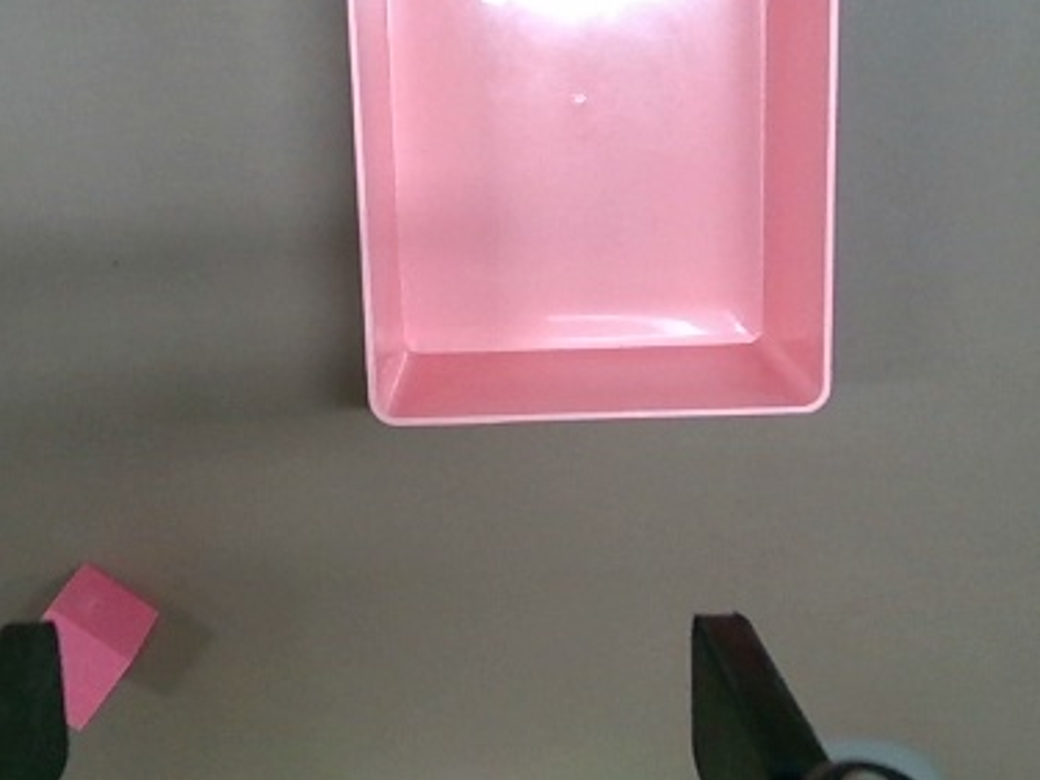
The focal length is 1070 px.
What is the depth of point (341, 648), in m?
0.70
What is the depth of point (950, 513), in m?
0.67
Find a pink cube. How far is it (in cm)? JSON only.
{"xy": [100, 623], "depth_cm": 65.5}
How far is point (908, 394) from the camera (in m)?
0.66
